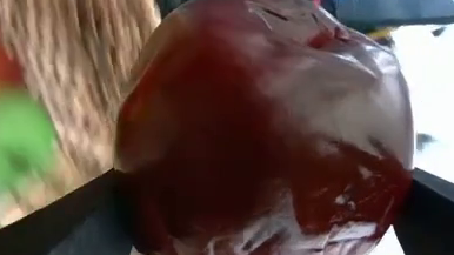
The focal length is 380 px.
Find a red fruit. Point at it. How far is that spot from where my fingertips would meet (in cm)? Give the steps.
Where the fingertips would meet: pixel (268, 174), depth: about 10.9 cm
Red fruit: pixel (266, 135), depth: about 7.6 cm
Ahead = object depth - fingertip depth = 7.6 - 10.9 = -3.3 cm
Right of the fingertips: about -0.4 cm
Down from the fingertips: about -1.3 cm
Total distance = sqrt(ahead^2 + right^2 + down^2) = sqrt((-3.3)^2 + (-0.4)^2 + (-1.3)^2) = 3.6 cm
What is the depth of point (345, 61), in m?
0.082
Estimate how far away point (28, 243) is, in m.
0.061
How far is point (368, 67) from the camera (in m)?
0.084
